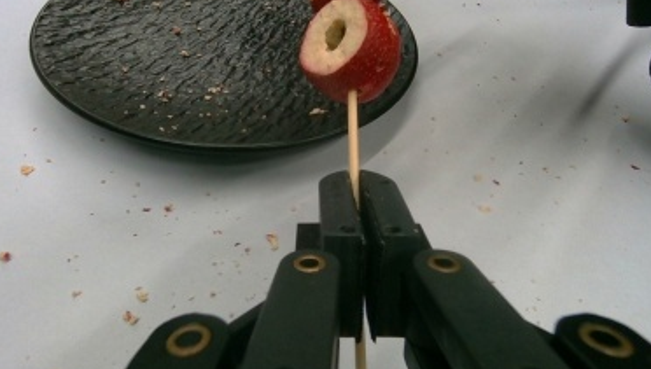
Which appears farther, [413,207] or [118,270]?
[413,207]

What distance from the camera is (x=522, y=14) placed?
322mm

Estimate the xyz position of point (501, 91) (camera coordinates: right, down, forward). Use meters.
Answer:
(0.113, -0.060, 0.246)

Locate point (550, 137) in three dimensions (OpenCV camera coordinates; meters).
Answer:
(0.130, -0.027, 0.222)

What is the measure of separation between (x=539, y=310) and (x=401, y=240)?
0.360ft

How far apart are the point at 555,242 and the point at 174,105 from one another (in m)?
0.186

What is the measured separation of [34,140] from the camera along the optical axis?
0.170m

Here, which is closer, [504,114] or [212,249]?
[212,249]

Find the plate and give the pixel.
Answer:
(207, 58)

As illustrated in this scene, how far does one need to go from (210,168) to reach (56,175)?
0.213 feet

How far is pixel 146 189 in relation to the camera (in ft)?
0.531

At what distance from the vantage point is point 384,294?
0.252 ft

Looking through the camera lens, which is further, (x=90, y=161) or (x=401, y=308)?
(x=90, y=161)

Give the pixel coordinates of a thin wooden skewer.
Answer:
(352, 133)

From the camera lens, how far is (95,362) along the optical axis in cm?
11.9

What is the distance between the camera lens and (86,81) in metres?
0.173

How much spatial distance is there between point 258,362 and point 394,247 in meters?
0.036

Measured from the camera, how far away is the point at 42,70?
0.545 ft

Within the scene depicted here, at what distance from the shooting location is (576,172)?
0.205 metres
